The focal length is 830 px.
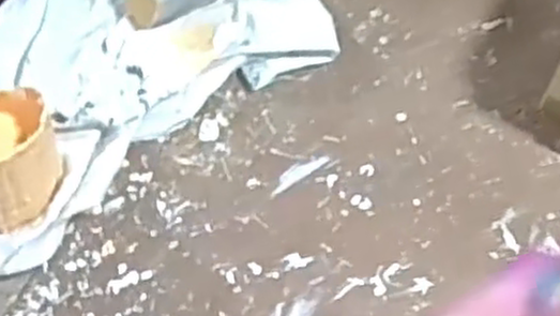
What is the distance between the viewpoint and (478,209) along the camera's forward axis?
457 mm

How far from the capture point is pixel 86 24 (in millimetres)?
477

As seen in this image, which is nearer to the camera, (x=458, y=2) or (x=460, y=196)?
(x=460, y=196)

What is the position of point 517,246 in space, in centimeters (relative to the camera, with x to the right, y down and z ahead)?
(12.6, 4.7, 44.4)

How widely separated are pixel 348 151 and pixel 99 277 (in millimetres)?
153

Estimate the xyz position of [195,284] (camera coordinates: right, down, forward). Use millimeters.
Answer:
(-42, 63, 412)

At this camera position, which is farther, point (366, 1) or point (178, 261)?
point (366, 1)

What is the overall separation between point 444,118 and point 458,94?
0.020 meters

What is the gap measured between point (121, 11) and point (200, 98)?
77 mm

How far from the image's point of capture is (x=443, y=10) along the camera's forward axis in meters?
0.534

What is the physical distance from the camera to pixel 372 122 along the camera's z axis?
0.479 m

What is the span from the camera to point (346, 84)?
0.490 meters

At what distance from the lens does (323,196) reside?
44.8 centimetres

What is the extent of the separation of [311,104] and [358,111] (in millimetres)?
27

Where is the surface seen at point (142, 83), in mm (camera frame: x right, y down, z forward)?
(-74, -41, 450)

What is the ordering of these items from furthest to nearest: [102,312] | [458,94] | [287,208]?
[458,94] > [287,208] > [102,312]

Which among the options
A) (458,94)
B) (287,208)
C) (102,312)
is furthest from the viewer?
(458,94)

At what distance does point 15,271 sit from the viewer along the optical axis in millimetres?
398

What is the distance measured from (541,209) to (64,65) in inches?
10.73

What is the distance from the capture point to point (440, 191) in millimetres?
460

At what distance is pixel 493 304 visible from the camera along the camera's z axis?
179mm

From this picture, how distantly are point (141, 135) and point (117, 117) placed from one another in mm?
20

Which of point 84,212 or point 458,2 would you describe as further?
point 458,2
